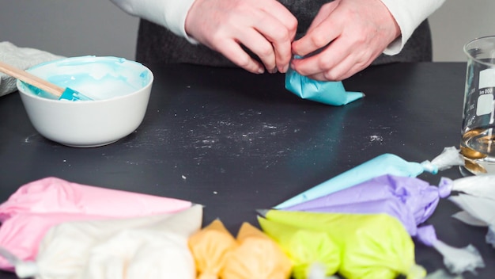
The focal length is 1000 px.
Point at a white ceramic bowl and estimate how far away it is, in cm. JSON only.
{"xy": [96, 115], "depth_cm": 124.5}
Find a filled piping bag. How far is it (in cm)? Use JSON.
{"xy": [400, 208], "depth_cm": 110.4}
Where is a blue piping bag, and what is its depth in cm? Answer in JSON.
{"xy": [377, 170], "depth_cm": 118.9}
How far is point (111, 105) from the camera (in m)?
1.248
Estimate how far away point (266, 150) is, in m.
1.281
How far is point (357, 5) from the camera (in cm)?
136.8
